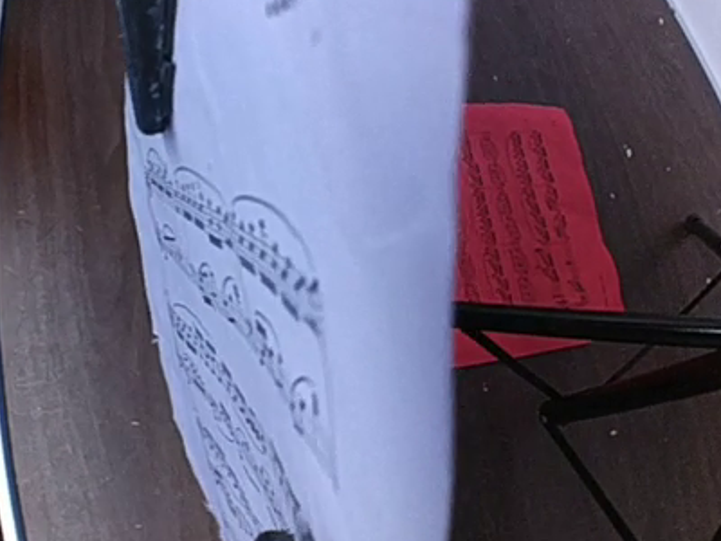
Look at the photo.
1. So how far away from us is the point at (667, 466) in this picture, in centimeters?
It's 42.8 cm away.
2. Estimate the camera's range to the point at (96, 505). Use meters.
About 0.333 m.
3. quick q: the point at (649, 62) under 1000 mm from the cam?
Yes.
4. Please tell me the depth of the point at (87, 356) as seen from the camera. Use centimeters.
That's 36.0 cm.
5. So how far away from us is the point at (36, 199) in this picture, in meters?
Looks like 0.381 m.
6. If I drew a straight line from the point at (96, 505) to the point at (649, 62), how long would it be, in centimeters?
It's about 63.1 cm.
